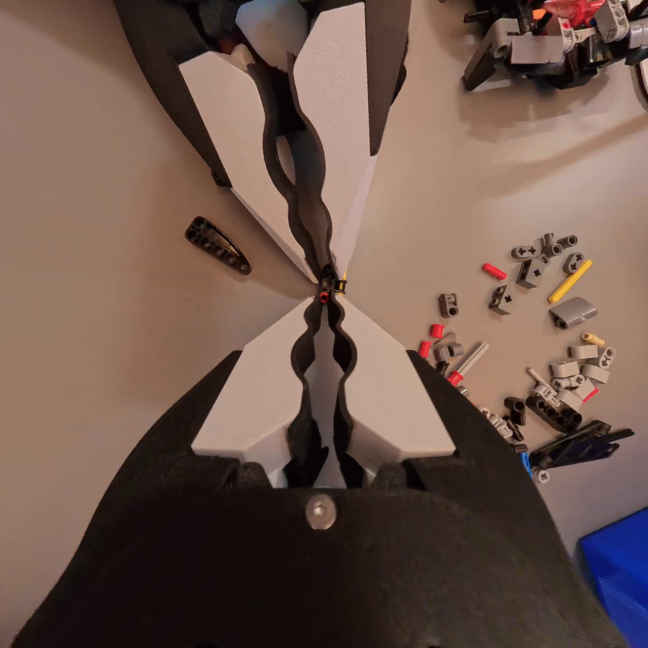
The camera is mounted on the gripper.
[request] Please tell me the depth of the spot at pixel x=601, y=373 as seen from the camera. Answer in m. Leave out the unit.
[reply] 0.173
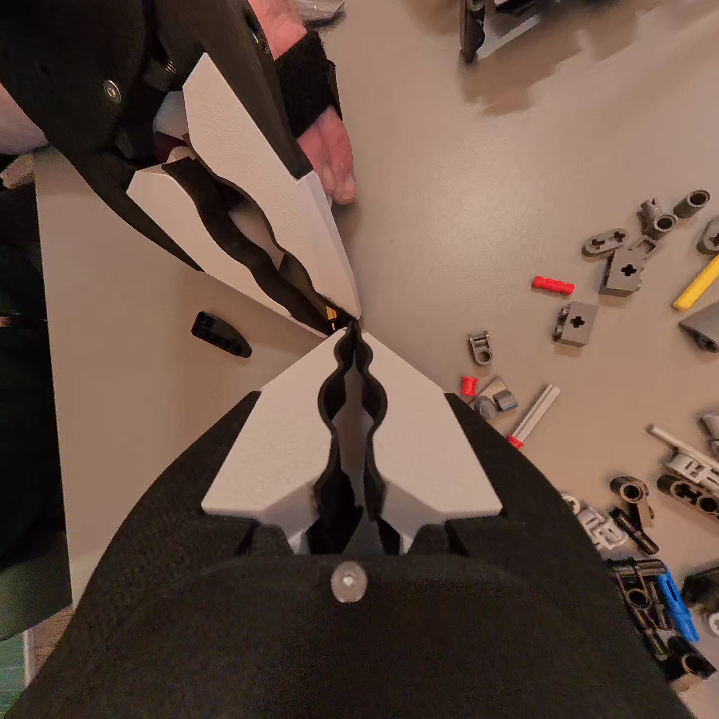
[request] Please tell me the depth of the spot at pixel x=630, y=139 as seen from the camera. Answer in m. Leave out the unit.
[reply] 0.138
